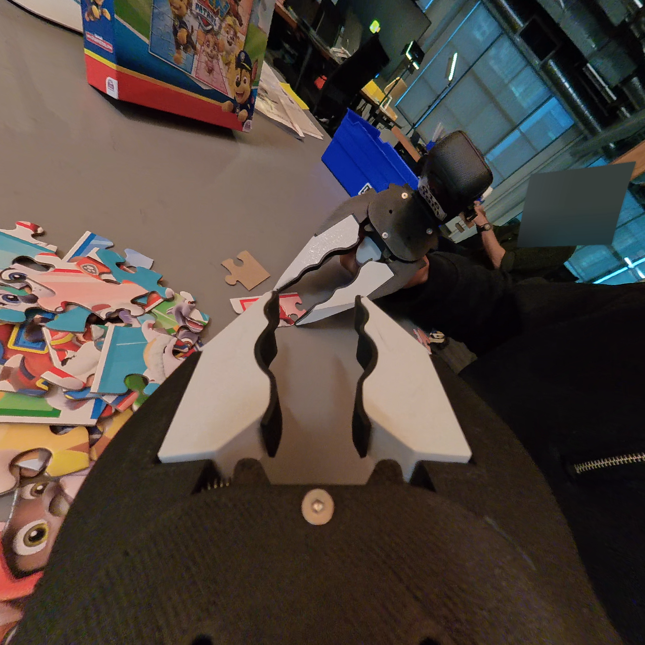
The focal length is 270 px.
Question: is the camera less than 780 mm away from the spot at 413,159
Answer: no

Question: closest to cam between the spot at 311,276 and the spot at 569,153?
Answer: the spot at 311,276

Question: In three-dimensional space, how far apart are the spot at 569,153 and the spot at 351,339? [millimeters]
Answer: 7239 mm

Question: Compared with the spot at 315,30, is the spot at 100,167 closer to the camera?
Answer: yes

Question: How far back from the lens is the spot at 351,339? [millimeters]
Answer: 306 mm

